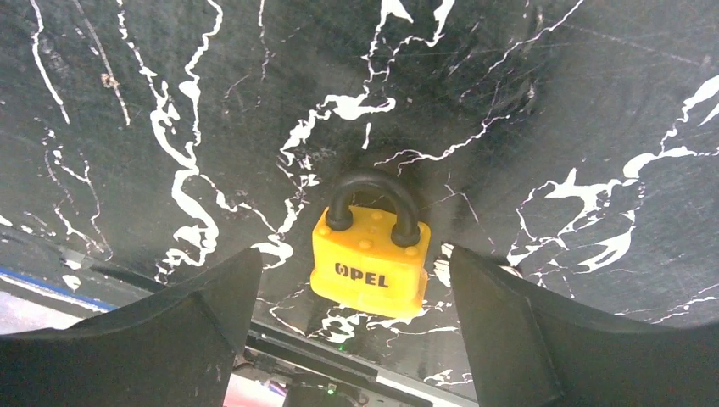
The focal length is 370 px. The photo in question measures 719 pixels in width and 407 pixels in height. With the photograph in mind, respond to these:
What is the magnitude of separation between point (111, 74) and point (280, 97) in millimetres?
63

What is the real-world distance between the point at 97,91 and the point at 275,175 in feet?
0.236

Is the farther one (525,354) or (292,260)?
(292,260)

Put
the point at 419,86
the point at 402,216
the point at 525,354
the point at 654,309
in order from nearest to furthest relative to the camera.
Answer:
the point at 525,354, the point at 419,86, the point at 402,216, the point at 654,309

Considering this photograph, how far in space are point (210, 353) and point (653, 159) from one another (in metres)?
0.143

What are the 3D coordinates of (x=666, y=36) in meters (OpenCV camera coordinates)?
(0.074, -0.041, 0.088)

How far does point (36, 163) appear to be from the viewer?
0.584 feet

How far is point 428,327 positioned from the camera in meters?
0.224

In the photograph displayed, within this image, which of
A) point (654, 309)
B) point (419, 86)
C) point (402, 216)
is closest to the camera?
point (419, 86)

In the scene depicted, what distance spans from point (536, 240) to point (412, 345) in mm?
133

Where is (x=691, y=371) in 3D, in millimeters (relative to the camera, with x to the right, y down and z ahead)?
(40, 20, 44)

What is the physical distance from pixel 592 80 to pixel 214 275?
0.119m

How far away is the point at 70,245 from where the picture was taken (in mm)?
240

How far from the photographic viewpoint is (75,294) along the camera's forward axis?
0.315 metres

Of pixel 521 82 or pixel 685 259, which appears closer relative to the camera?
pixel 521 82

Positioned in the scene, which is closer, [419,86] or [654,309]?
[419,86]

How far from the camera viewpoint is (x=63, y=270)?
282 millimetres

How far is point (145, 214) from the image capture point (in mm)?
193

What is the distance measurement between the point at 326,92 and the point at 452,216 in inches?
2.74

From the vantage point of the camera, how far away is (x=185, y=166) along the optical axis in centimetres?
15.8

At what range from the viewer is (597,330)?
0.201 ft

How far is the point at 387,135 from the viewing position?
12.5 cm

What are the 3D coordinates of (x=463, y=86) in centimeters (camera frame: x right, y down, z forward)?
(3.0, -3.5, 10.7)
